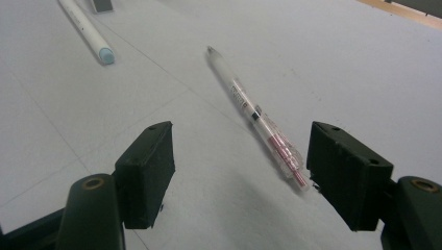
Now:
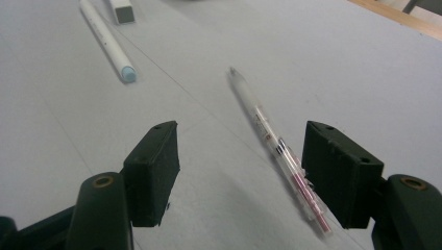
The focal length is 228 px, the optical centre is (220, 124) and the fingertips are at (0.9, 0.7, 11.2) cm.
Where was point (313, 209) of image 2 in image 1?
[289, 166]
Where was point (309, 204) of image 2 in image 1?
[285, 162]
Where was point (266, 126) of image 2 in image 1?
[242, 95]
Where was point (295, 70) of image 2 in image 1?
[272, 48]
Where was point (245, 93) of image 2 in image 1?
[222, 69]
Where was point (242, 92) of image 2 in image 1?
[219, 68]
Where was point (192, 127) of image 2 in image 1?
[170, 101]
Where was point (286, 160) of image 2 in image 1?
[262, 125]
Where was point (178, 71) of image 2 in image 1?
[157, 52]
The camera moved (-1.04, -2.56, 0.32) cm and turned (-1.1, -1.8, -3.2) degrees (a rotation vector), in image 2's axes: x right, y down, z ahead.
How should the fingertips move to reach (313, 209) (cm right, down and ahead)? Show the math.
In image 1: (289, 166)
Lens distortion: small
Without the rotation = (289, 166) rotated by (1.1, 1.8, 3.2) degrees = (294, 166)
Parallax in y = 166 - 209 = -43 px
Pixels from centre = 166 - 124 = 42 px
Depth = (focal length * move down - pixels from centre * move ahead) / parallax = (228 * (-2.56) - 42 * 0.32) / (-43) = (-583.68 - 13.44) / (-43) = -597.12 / (-43) = 13.9 cm
Right of the camera = (x - centre x) * depth / focal length = (313 - 220) * 13.9 / 228 = 5.7 cm
Down from the camera = (y - centre y) * depth / focal length = (209 - 124) * 13.9 / 228 = 5.2 cm
From the fingertips = (right, down, depth) - fingertips = (5.7, 5.2, 13.9) - (0.9, 0.7, 11.2) = (4.8, 4.5, 2.7) cm
Is that point where the fingertips would close? no
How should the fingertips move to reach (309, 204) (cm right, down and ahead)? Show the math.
In image 1: (285, 162)
Lens distortion: small
Without the rotation = (285, 162) rotated by (1.1, 1.8, 3.2) degrees = (290, 162)
Parallax in y = 162 - 204 = -42 px
Pixels from centre = 162 - 124 = 38 px
Depth = (focal length * move down - pixels from centre * move ahead) / parallax = (228 * (-2.56) - 38 * 0.32) / (-42) = (-583.68 - 12.16) / (-42) = -595.84 / (-42) = 14.2 cm
Right of the camera = (x - centre x) * depth / focal length = (309 - 220) * 14.2 / 228 = 5.5 cm
Down from the camera = (y - centre y) * depth / focal length = (204 - 124) * 14.2 / 228 = 5.0 cm
From the fingertips = (right, down, depth) - fingertips = (5.5, 5.0, 14.2) - (0.9, 0.7, 11.2) = (4.6, 4.3, 3.0) cm
Is that point where the fingertips would close? no
